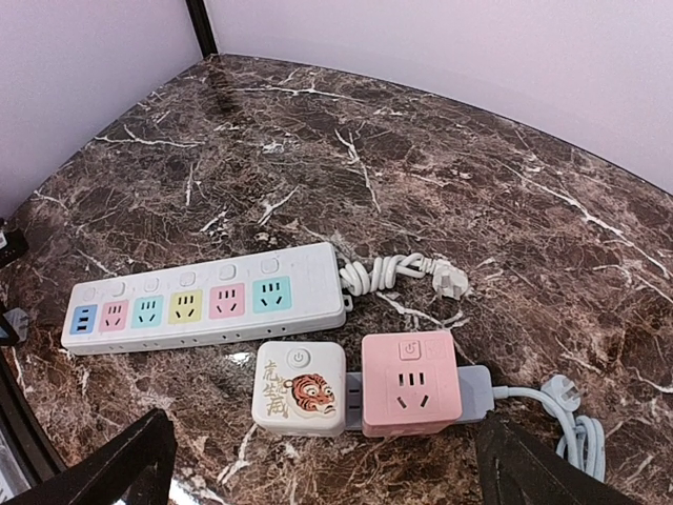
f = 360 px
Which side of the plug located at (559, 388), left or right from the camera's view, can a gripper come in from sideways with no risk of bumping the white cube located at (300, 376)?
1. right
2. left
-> 1. right
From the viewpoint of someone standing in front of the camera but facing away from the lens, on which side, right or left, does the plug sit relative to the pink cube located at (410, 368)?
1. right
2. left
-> 1. right
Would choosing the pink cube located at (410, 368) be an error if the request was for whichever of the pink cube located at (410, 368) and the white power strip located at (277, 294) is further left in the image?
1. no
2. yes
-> 2. yes
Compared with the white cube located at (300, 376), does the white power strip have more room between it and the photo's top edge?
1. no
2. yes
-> 1. no
